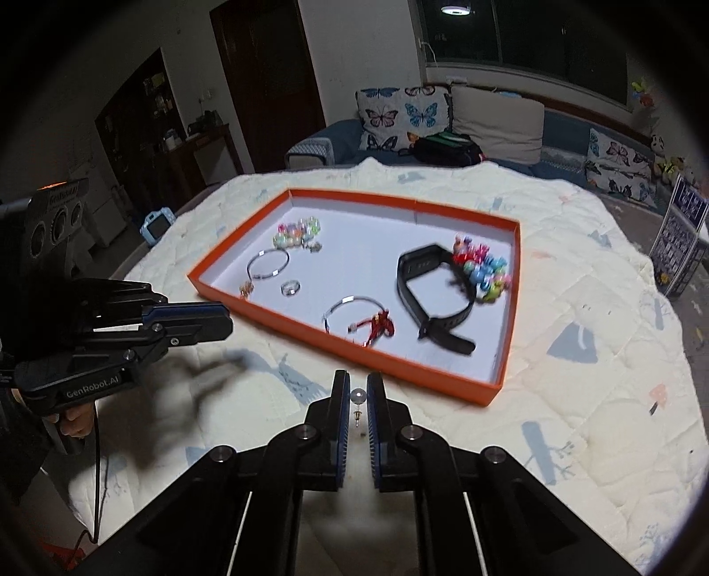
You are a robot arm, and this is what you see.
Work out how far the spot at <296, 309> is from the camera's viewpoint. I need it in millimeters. Around 232mm
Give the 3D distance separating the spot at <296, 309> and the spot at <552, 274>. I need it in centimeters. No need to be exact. Around 24cm
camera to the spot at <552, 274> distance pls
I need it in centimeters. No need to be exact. Around 21cm
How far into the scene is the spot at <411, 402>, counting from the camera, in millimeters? Around 164mm
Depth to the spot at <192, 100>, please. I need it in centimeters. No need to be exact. Around 179cm
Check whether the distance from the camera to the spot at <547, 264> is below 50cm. Yes
